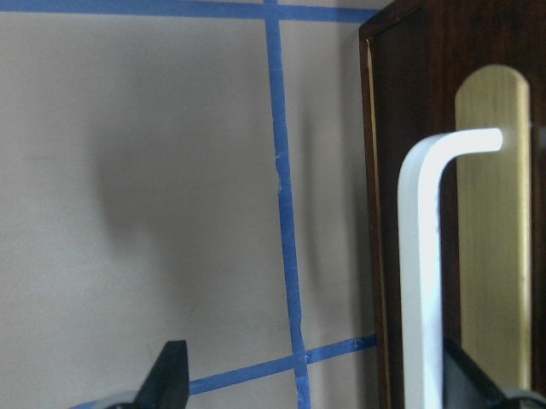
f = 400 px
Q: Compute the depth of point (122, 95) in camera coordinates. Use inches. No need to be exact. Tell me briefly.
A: The distance from the camera to point (122, 95) is 9 inches.
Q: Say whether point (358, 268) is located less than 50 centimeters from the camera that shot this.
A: Yes
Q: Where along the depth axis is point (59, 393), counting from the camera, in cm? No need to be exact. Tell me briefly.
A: Point (59, 393) sits 24 centimeters from the camera.
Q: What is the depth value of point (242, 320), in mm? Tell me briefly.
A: The camera is separated from point (242, 320) by 271 millimeters.
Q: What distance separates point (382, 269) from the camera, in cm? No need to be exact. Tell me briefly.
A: Looking through the camera, point (382, 269) is about 28 centimeters away.
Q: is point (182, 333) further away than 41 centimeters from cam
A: No
